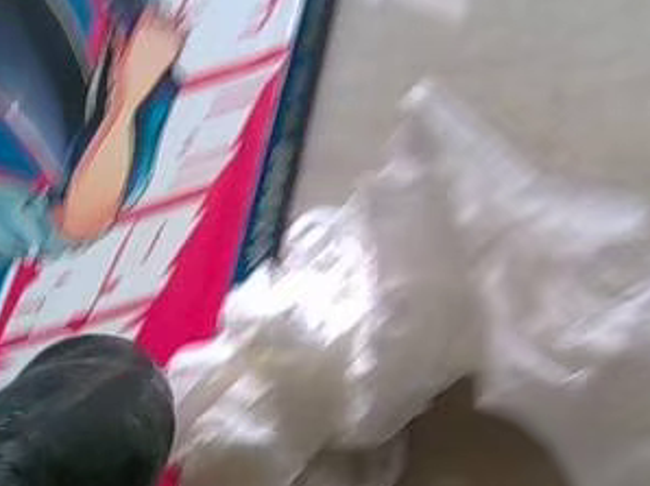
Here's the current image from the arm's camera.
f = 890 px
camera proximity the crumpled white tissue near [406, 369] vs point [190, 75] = crumpled white tissue near [406, 369]
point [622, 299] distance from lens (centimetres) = 10.5
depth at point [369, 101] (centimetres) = 18.7
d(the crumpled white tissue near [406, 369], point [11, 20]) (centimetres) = 13.3
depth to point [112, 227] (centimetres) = 17.7
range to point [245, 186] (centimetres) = 17.5
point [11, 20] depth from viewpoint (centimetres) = 20.9
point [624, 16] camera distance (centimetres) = 18.3
